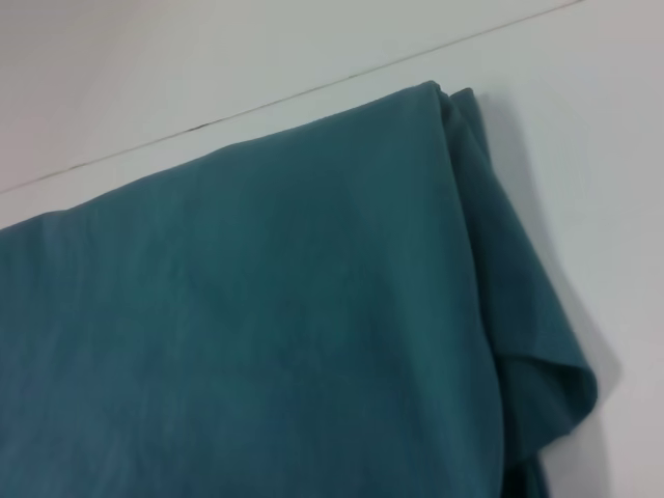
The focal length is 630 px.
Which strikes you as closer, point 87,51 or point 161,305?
point 161,305

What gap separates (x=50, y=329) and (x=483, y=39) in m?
0.29

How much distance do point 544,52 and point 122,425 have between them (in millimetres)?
278

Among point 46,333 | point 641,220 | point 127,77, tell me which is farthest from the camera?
point 127,77

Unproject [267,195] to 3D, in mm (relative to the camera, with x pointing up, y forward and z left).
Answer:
(27, 301, 34)

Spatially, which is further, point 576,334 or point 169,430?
point 169,430

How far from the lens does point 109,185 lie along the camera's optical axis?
0.44 meters

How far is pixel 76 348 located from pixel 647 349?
273mm

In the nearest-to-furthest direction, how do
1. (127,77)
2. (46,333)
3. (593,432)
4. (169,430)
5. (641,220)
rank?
(593,432) → (641,220) → (169,430) → (46,333) → (127,77)

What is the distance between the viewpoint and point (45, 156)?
1.659ft

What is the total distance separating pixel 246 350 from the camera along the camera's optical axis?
280 millimetres

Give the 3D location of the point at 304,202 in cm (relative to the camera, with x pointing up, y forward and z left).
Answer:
(2.2, 29.0, 1.5)

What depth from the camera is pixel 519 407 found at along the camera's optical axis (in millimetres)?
224

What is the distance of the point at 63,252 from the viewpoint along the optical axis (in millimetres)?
370

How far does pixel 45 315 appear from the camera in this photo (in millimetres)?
358

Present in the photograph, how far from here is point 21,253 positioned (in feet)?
1.27

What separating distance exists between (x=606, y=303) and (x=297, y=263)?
0.13 m

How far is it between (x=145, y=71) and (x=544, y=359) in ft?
1.34

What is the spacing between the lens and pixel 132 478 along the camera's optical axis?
27.9 cm

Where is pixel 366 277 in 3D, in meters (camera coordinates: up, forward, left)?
(-0.011, 0.260, -0.012)

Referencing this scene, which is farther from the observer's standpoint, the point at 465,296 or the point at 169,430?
the point at 169,430

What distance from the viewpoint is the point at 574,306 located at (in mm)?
243

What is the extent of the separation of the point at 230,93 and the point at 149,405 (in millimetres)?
230
